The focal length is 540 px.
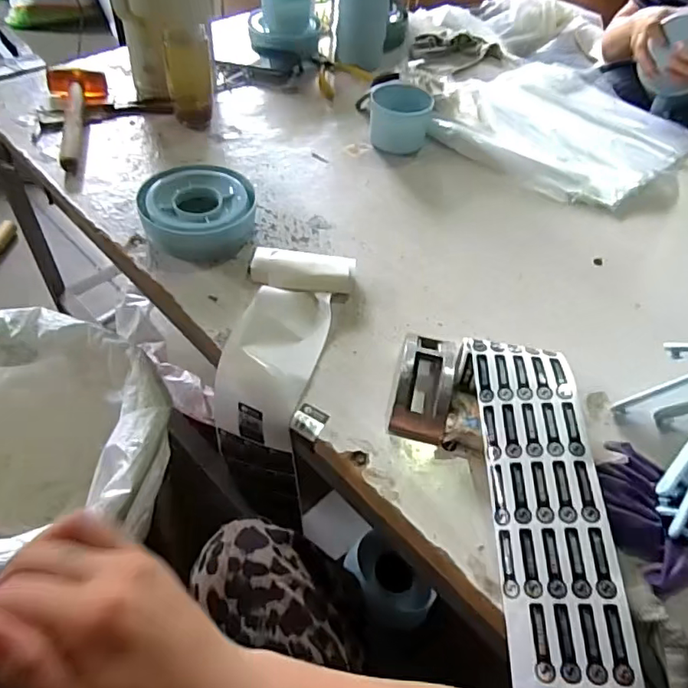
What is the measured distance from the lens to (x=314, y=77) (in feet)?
3.40

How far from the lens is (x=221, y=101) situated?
0.98 metres

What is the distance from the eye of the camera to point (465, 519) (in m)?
0.53

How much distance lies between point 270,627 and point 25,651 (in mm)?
282

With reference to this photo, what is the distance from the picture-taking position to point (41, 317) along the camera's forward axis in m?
0.70

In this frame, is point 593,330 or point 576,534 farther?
point 593,330

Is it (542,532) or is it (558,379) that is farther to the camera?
(558,379)

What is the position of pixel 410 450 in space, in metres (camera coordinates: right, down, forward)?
(0.068, 0.108, 0.562)

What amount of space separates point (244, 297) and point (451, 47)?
2.579ft

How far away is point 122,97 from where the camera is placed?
0.94m

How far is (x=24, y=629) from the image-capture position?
0.23 m

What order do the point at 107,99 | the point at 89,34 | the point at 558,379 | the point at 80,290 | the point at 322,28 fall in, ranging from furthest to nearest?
the point at 89,34, the point at 80,290, the point at 322,28, the point at 107,99, the point at 558,379

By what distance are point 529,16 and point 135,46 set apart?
3.706 feet

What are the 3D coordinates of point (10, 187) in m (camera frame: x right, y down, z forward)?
(-0.663, -0.313, 1.049)

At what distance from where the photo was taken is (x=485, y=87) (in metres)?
1.02

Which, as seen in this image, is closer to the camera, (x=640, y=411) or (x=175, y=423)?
(x=640, y=411)

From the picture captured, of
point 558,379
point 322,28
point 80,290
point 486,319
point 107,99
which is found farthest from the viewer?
point 80,290

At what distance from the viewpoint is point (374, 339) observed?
2.120 feet

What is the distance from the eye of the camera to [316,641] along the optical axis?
0.48 meters

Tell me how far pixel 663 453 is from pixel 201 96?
842mm

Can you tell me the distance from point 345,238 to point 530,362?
12.55 inches

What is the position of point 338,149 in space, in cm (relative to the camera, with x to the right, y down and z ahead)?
(-0.9, -33.1, 89.9)

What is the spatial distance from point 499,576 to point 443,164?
2.044 feet
